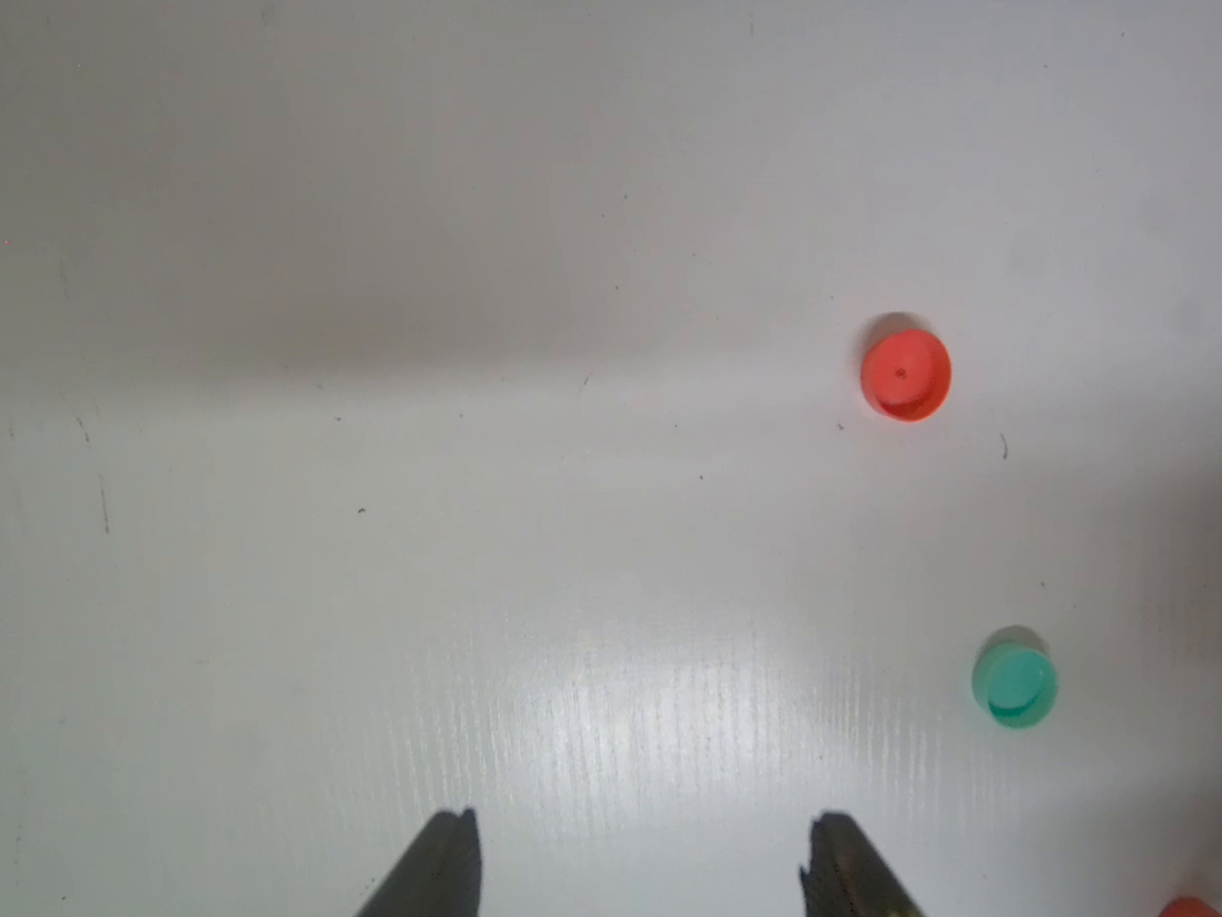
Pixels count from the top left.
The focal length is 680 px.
- In this picture, how far from the camera is the small red cap seen at (x=907, y=366) in cm?
- Approximately 21.2 cm
- Edge to edge, how wide is the small red cap seen at (x=907, y=366) in cm?
- Approximately 2.7 cm
